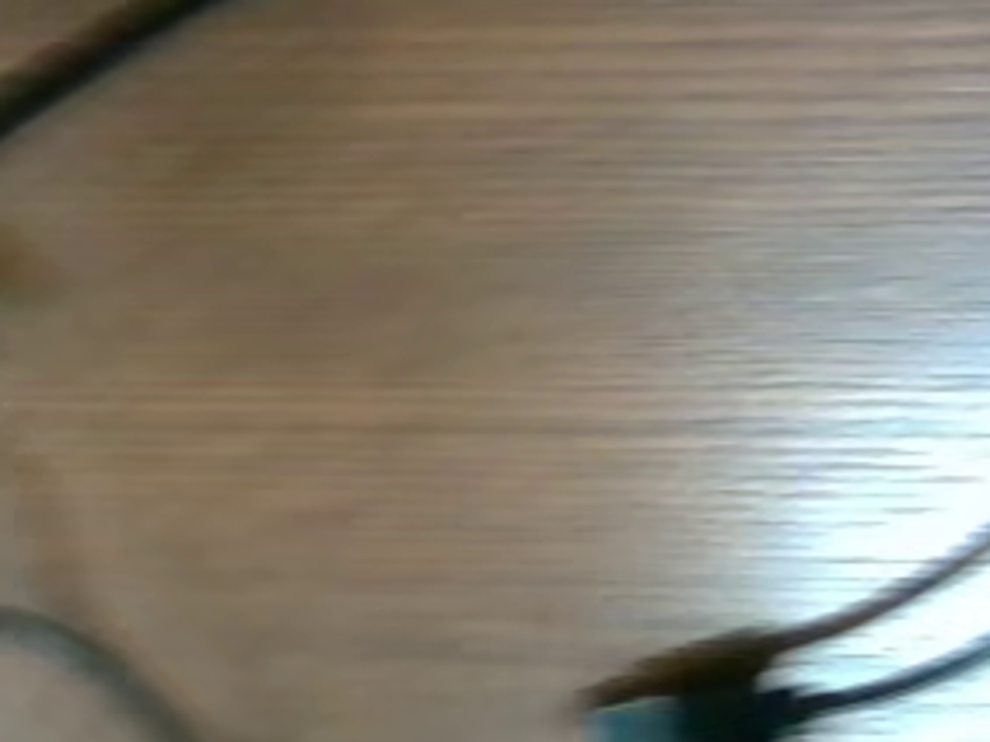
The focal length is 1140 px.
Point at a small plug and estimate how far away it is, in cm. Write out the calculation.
Location: (687, 715)
Edge pixels: (593, 738), (786, 689)
Size in pixels = sqrt((786 - 593)**2 + (738 - 689)**2) = 199 px
Physical size ~ 3.2 cm
Distance = focal length * physical size / size in pixels = 1140 * 3.2 / 199 = 18.3 cm
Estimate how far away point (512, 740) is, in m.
0.190
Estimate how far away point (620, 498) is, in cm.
17.0
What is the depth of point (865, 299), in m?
0.155
